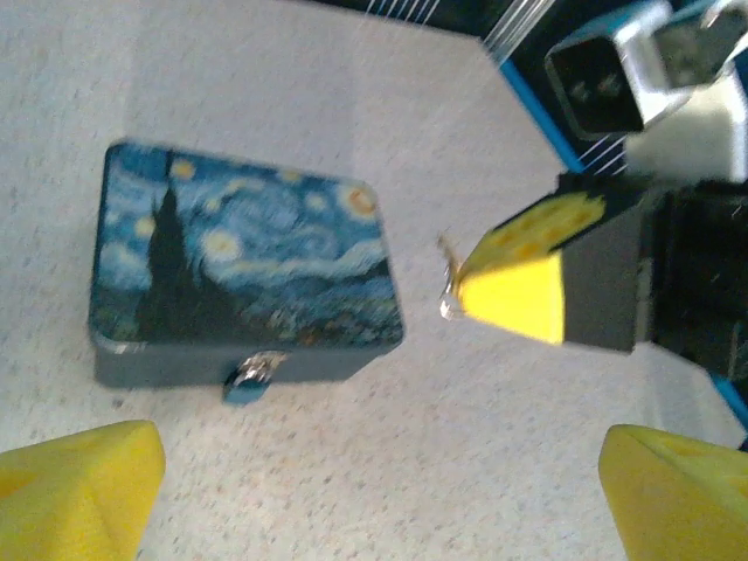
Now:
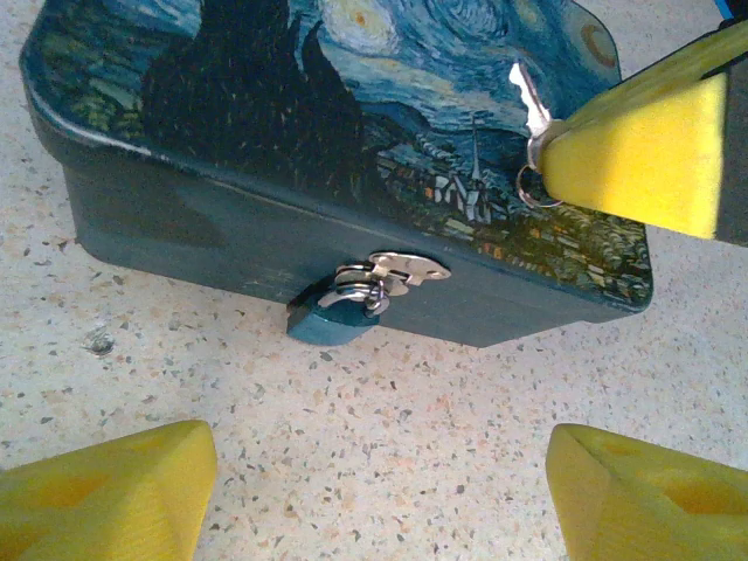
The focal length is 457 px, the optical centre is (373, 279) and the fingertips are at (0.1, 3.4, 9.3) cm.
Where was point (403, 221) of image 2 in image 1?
[258, 340]
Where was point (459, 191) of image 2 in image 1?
[286, 315]
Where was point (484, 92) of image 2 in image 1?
[293, 259]
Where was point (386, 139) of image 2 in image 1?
[245, 303]
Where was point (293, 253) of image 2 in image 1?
[214, 365]
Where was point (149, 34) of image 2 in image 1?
[132, 295]
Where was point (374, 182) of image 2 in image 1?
[242, 326]
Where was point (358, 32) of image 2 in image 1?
[222, 254]
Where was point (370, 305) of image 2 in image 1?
[259, 377]
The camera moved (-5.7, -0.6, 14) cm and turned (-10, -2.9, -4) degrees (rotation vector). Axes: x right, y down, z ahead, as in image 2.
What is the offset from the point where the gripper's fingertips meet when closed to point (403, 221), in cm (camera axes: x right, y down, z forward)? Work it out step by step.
In image 1: (258, 340)
Lens distortion: small
Corrected for the turn = (258, 340) rotated by (10, 2.9, 4) degrees = (282, 252)
Parallax in x = 282 - 403 = -121 px
Pixels from centre = 282 - 373 = -91 px
Depth = (focal length * move right - pixels from centre * move ahead) / parallax = (457 * (-5.7) - (-91) * 14) / (-121) = (-2604.9 - (-1274)) / (-121) = -1330.9 / (-121) = 11.0 cm
Right of the camera = (x - centre x) * depth / focal length = (403 - 373) * 11.0 / 457 = 0.7 cm
Down from the camera = (y - centre y) * depth / focal length = (221 - 279) * 11.0 / 457 = -1.4 cm
From the fingertips = (right, down, depth) - fingertips = (0.7, -1.4, 11.0) - (0.1, 3.4, 9.3) = (0.6, -4.8, 1.7) cm
Would closing now pinch that exact spot? no
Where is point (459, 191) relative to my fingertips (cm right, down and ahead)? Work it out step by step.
In image 1: (286, 315)
Lens distortion: small
Corrected for the turn = (286, 315) rotated by (10, 2.9, 4) degrees = (310, 230)
Parallax in x = 310 - 459 = -149 px
Pixels from centre = 310 - 373 = -63 px
Depth = (focal length * move right - pixels from centre * move ahead) / parallax = (457 * (-5.7) - (-63) * 14) / (-149) = (-2604.9 - (-882)) / (-149) = -1722.9 / (-149) = 11.6 cm
Right of the camera = (x - centre x) * depth / focal length = (459 - 373) * 11.6 / 457 = 2.2 cm
Down from the camera = (y - centre y) * depth / focal length = (191 - 279) * 11.6 / 457 = -2.2 cm
From the fingertips = (right, down, depth) - fingertips = (2.2, -2.2, 11.6) - (0.1, 3.4, 9.3) = (2.1, -5.6, 2.3) cm
Would closing now pinch that exact spot? no
